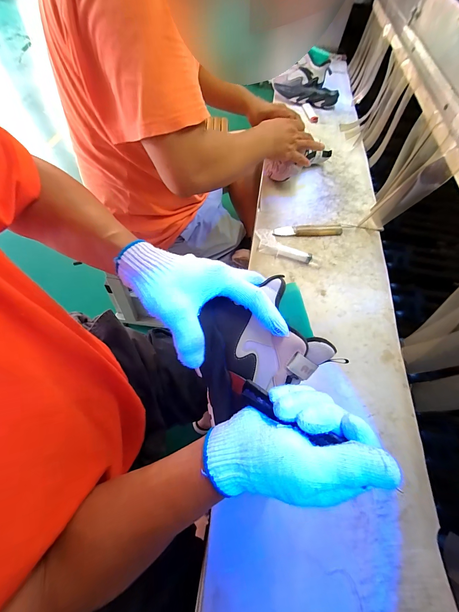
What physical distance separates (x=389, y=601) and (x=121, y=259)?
0.49 meters

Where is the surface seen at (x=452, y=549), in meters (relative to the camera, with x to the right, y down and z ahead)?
(0.276, 0.303, 0.333)

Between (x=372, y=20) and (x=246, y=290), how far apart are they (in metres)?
1.41

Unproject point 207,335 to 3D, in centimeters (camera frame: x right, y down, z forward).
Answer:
(-2.4, 3.2, 29.1)

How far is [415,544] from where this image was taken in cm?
33.9

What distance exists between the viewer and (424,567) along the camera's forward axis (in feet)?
1.08

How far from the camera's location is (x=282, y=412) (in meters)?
0.24

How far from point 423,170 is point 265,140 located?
0.31 metres

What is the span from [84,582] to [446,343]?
52.3cm

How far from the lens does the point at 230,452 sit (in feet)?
0.78

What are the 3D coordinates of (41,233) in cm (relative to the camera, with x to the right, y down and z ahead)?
(-23.2, -8.9, 33.0)

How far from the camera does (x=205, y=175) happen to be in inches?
18.10

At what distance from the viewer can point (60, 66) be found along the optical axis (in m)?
0.44

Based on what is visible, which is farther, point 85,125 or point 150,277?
point 85,125

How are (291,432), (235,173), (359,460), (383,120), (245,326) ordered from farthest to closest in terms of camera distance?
(383,120), (235,173), (245,326), (291,432), (359,460)

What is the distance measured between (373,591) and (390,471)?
0.26m

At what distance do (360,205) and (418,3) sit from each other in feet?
1.71

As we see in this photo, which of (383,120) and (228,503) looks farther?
(383,120)

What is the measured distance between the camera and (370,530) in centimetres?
34.5

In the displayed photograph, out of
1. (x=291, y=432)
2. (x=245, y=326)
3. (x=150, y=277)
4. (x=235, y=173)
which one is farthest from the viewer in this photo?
(x=235, y=173)

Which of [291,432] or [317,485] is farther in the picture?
[291,432]

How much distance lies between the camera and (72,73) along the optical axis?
0.43 m

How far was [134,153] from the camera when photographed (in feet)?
1.73
